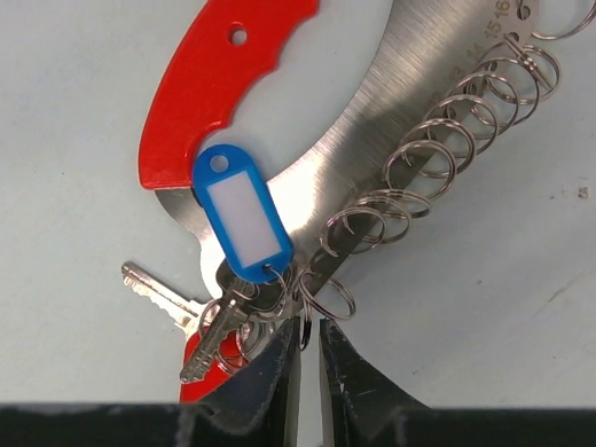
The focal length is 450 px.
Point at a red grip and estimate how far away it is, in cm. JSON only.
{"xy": [210, 86], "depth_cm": 14.9}
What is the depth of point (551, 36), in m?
0.146
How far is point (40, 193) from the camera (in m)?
0.160
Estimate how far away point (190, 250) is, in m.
0.161
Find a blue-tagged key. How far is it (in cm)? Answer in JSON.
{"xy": [241, 227], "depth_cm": 15.3}
